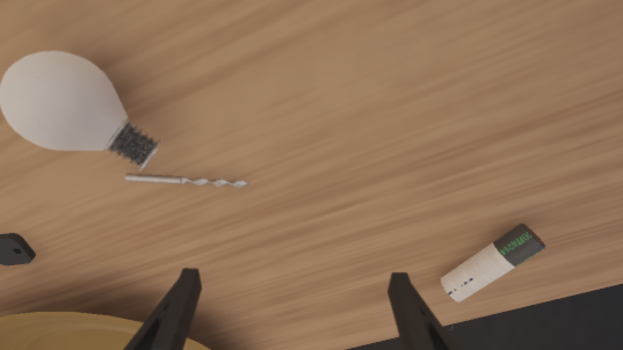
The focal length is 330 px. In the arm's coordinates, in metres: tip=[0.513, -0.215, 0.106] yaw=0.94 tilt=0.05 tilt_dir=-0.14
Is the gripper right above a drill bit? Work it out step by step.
Drill bit: pixel (182, 180)
Going straight down, the gripper lands at: (293, 199)
Gap right in the picture ≈ -0.049 m
Gap up in the picture ≈ 0.013 m
Picture right, in the arm's axes = (cos(yaw), sin(yaw)) = (cos(0.94), sin(0.94)) = (0.590, 0.808)
Picture up, in the arm's axes = (-sin(yaw), cos(yaw)) = (-0.808, 0.590)
Move = gap right × picture right + gap up × picture up = -0.049 × (0.590, 0.808) + 0.013 × (-0.808, 0.590) = (-0.039, -0.032) m
Target = tip + move = (0.513, -0.215) + (-0.039, -0.032) = (0.474, -0.247) m
Length of the move = √((-0.039)² + (-0.032)²) = 0.050 m
Lined up (within 0.02 m)? 0.050 ≥ 0.02, so no
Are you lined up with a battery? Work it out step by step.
Battery: pixel (492, 262)
Going straight down, the gripper lands at: (293, 199)
Gap right in the picture ≈ 0.096 m
Gap up in the picture ≈ -0.029 m
Picture right, in the arm's axes = (cos(yaw), sin(yaw)) = (cos(0.94), sin(0.94)) = (0.590, 0.808)
Picture up, in the arm's axes = (-sin(yaw), cos(yaw)) = (-0.808, 0.590)
Move = gap right × picture right + gap up × picture up = 0.096 × (0.590, 0.808) + (-0.029) × (-0.808, 0.590) = (0.080, 0.060) m
Target = tip + move = (0.513, -0.215) + (0.080, 0.060) = (0.593, -0.155) m
Length of the move = √(0.080² + 0.060²) = 0.100 m
Lined up (within 0.02 m)? 0.100 ≥ 0.02, so no
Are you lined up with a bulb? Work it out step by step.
Bulb: pixel (70, 108)
Going straight down, the gripper lands at: (293, 199)
Gap right in the picture ≈ -0.068 m
Gap up in the picture ≈ 0.057 m
Picture right, in the arm's axes = (cos(yaw), sin(yaw)) = (cos(0.94), sin(0.94)) = (0.590, 0.808)
Picture up, in the arm's axes = (-sin(yaw), cos(yaw)) = (-0.808, 0.590)
Move = gap right × picture right + gap up × picture up = -0.068 × (0.590, 0.808) + 0.057 × (-0.808, 0.590) = (-0.086, -0.021) m
Target = tip + move = (0.513, -0.215) + (-0.086, -0.021) = (0.427, -0.236) m
Length of the move = √((-0.086)² + (-0.021)²) = 0.089 m
Lined up (within 0.02 m)? 0.089 ≥ 0.02, so no
